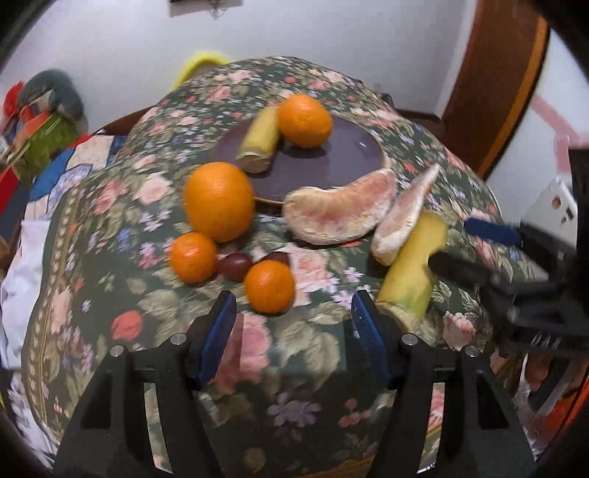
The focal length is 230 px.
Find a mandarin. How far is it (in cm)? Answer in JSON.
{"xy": [270, 286], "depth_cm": 13.4}
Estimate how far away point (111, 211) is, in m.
0.181
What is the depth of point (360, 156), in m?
0.244
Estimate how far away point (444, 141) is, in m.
1.658
